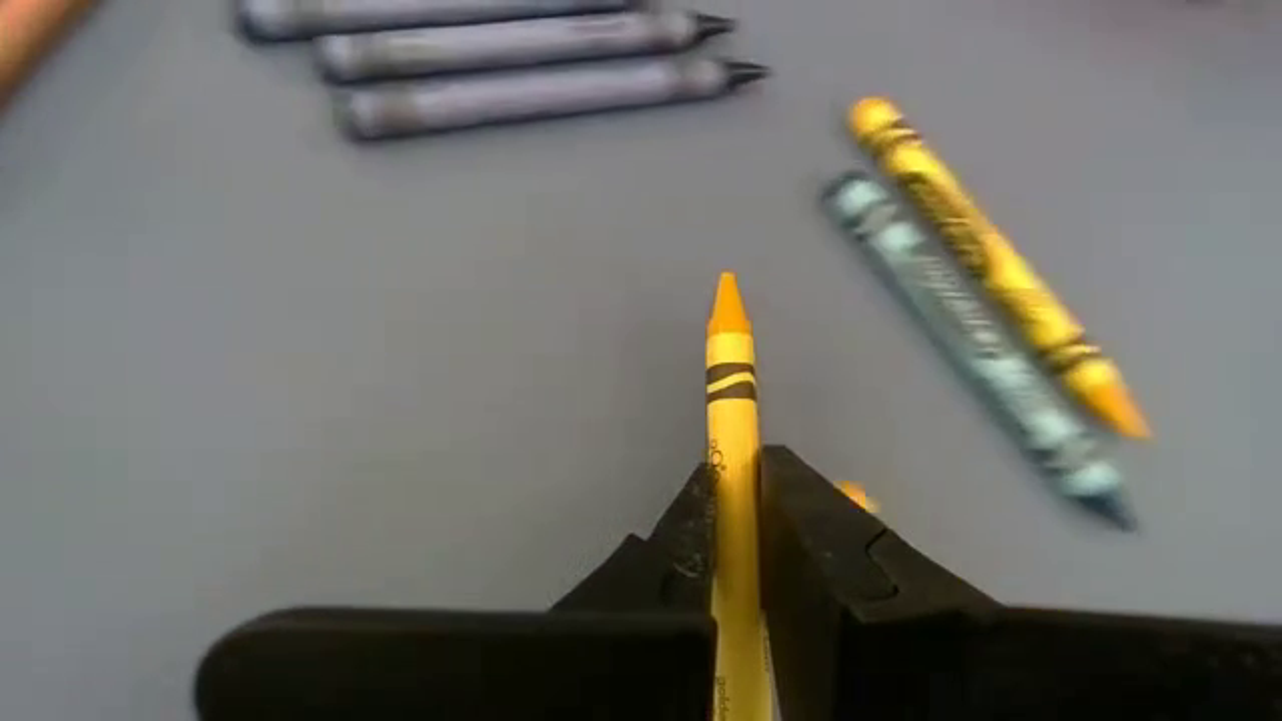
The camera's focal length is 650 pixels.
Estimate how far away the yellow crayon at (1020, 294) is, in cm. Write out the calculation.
Actual span ≈ 9.3 cm
Opposite edges: (857, 102), (1142, 438)
Span in the image = √((1142 − 857)² + (438 − 102)²) = 441 px
Distance = focal length × actual span / span in the image = 650 × 9.3 / 441 = 13.7 cm
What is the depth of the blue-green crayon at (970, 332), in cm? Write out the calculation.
Actual span ≈ 9.1 cm
Opposite edges: (842, 177), (1131, 527)
Span in the image = √((1131 − 842)² + (527 − 177)²) = 454 px
Distance = focal length × actual span / span in the image = 650 × 9.1 / 454 = 13.0 cm
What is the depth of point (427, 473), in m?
0.110
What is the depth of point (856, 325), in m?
0.134
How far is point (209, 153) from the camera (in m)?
0.123
